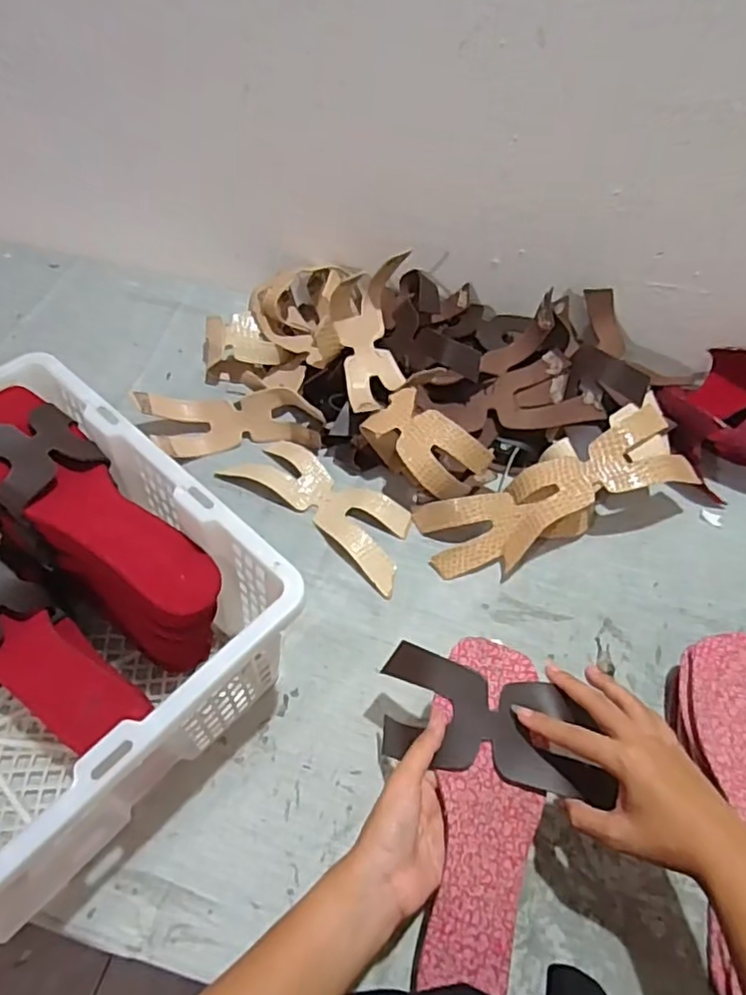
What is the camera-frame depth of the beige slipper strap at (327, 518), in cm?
66.2
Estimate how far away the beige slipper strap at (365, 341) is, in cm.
68.1
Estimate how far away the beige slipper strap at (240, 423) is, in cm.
69.7
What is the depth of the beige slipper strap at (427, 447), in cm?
63.5
